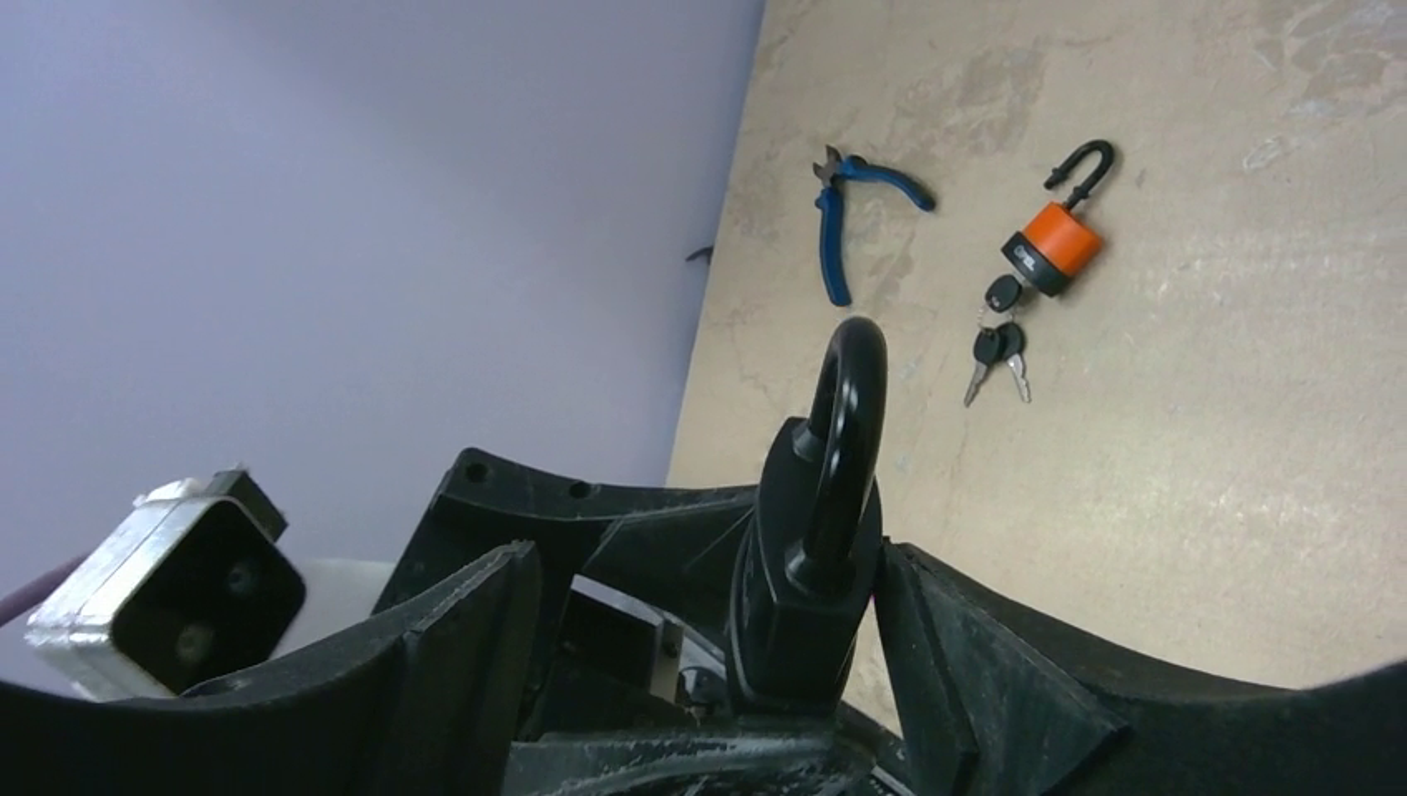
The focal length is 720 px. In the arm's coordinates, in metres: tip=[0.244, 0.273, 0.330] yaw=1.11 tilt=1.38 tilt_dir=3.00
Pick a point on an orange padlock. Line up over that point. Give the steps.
Orange padlock: at (1056, 246)
Going straight down, the gripper lands at: (1336, 617)
Error right in the picture ≈ -0.070 m
Error up in the picture ≈ 0.217 m
Picture right, in the arm's axes = (cos(yaw), sin(yaw)) = (cos(1.11), sin(1.11)) = (0.445, 0.896)
Picture up, in the arm's axes = (-sin(yaw), cos(yaw)) = (-0.896, 0.445)
Move = error right × picture right + error up × picture up = -0.070 × (0.445, 0.896) + 0.217 × (-0.896, 0.445) = (-0.226, 0.034) m
New position = tip + move = (0.244, 0.273) + (-0.226, 0.034) = (0.018, 0.307) m
Distance to move = √((-0.226)² + 0.034²) = 0.229 m
Already lined up (within 0.02 m)? 0.229 ≥ 0.02, so no
